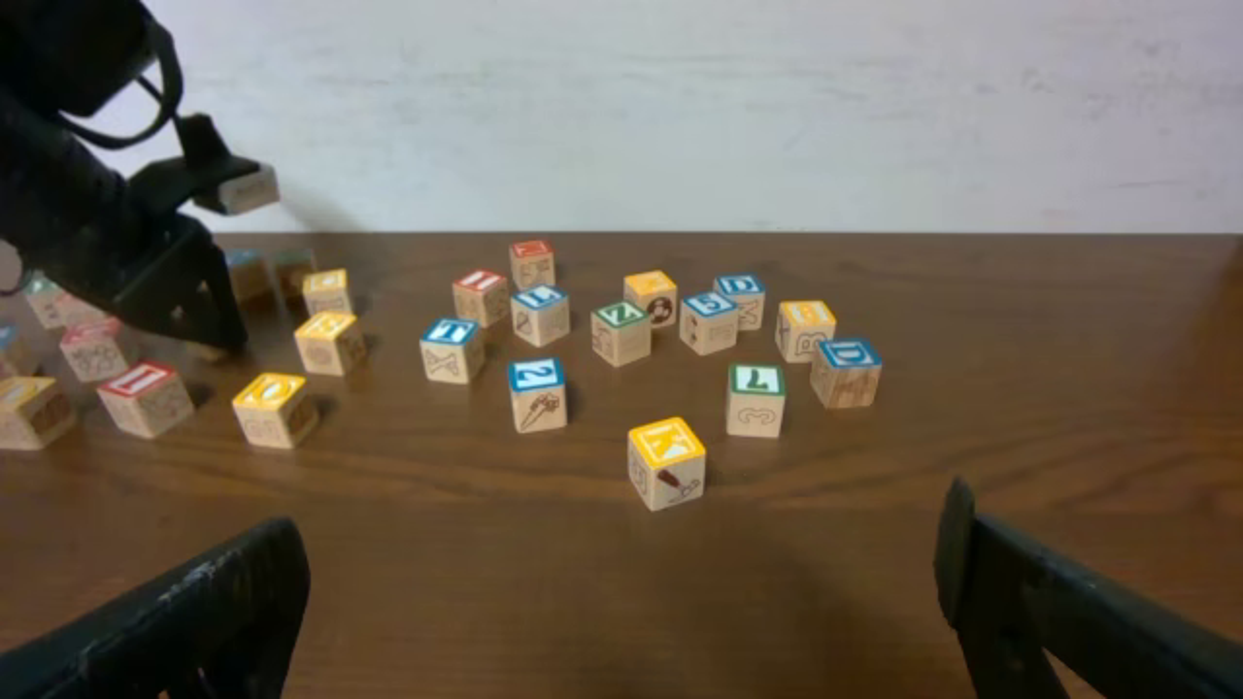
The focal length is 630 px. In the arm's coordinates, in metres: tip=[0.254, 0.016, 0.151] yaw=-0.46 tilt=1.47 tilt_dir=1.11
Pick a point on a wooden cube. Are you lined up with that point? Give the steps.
Wooden cube: at (667, 455)
Spot straight below the gripper: below the image
Offset right in the image: about 0.019 m
Offset up in the image: about 0.171 m
Image right, in the arm's axes = (cos(yaw), sin(yaw)) = (cos(-0.46), sin(-0.46)) = (0.896, -0.444)
Image up, in the arm's axes = (-sin(yaw), cos(yaw)) = (0.444, 0.896)
Move = offset right * image right + offset up * image up = 0.019 * (0.896, -0.444) + 0.171 * (0.444, 0.896) = (0.093, 0.145) m
Goal = tip + move = (0.254, 0.016) + (0.093, 0.145) = (0.347, 0.161) m
Length of the move = sqrt(0.093^2 + 0.145^2) = 0.172 m
Lined up (within 0.02 m)? 0.172 >= 0.02, so no
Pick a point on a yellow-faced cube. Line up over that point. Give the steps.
Yellow-faced cube: at (805, 317)
Spot straight below the gripper: below the image
Offset right in the image: about 0.118 m
Offset up in the image: about 0.304 m
Image right, in the arm's axes = (cos(yaw), sin(yaw)) = (cos(-0.46), sin(-0.46)) = (0.896, -0.444)
Image up, in the arm's axes = (-sin(yaw), cos(yaw)) = (0.444, 0.896)
Move = offset right * image right + offset up * image up = 0.118 * (0.896, -0.444) + 0.304 * (0.444, 0.896) = (0.241, 0.220) m
Goal = tip + move = (0.254, 0.016) + (0.241, 0.220) = (0.495, 0.236) m
Length of the move = sqrt(0.241^2 + 0.220^2) = 0.326 m
Lined up before the move (within 0.02 m)? 0.326 >= 0.02, so no
